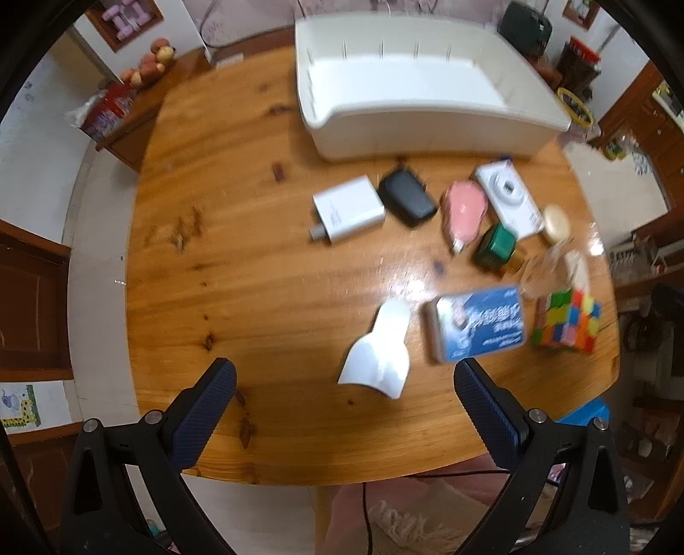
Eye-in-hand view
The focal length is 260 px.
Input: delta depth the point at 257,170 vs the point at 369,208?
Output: 44 millimetres
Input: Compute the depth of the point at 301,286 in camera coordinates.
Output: 241 millimetres
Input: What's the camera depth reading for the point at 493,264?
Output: 212 millimetres
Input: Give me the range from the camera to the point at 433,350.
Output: 220 millimetres
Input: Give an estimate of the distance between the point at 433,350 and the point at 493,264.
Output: 97 millimetres
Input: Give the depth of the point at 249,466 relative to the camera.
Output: 213 millimetres
